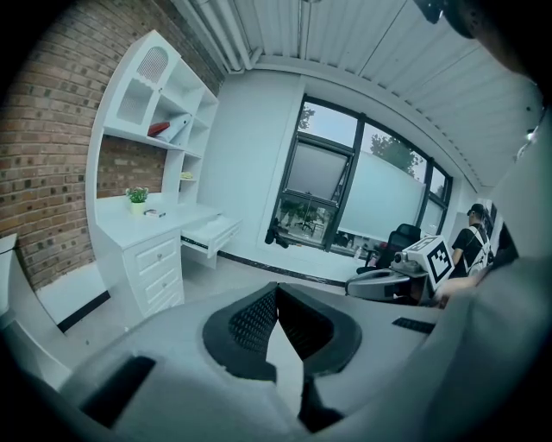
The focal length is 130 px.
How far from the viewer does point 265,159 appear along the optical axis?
4.786 ft

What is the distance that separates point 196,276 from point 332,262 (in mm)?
1762

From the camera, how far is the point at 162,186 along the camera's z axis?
101.1 centimetres

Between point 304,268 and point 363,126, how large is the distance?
2.287m

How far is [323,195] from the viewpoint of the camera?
72.25 inches

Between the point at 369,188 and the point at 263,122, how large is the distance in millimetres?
1721

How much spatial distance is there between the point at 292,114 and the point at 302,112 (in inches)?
16.15

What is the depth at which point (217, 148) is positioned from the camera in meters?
1.452

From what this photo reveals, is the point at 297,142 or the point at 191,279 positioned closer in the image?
the point at 191,279

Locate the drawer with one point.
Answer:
[210, 235]

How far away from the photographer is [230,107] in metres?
1.326

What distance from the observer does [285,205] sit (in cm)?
187.4

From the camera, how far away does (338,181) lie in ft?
5.821

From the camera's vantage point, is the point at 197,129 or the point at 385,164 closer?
the point at 197,129

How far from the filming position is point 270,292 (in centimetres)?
9.4

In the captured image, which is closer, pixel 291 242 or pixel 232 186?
pixel 232 186

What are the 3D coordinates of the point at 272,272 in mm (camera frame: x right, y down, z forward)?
(-48, 740, 1754)

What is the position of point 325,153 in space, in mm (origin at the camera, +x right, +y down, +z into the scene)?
(723, -962, 1703)
